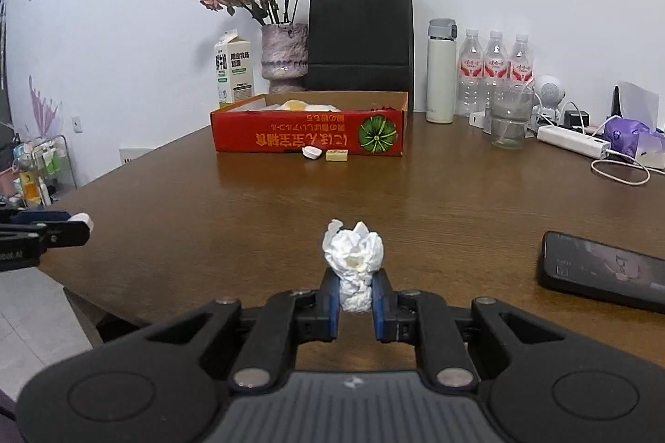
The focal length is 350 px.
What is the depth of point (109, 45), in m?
1.08
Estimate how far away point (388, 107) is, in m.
0.67
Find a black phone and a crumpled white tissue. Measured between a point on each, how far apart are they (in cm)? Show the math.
Black phone: at (616, 273), depth ≈ 21.5 cm
Crumpled white tissue: at (354, 259), depth ≈ 12.9 cm
Offset across the image ≈ 21.5 cm
Depth offset = 21.5 - 12.9 = 8.6 cm
Straight-line distance = √(offset across the image² + depth offset²) = √(21.5² + 8.6²) = 23.2 cm
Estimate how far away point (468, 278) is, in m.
0.26
